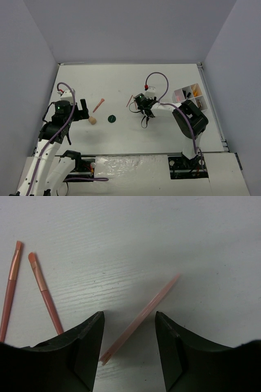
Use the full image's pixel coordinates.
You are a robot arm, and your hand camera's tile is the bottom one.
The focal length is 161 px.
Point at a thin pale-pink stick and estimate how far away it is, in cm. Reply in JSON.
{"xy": [141, 317], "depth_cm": 15.1}
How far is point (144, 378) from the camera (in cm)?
15.1
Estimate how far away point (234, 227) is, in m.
0.148
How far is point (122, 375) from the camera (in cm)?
15.2
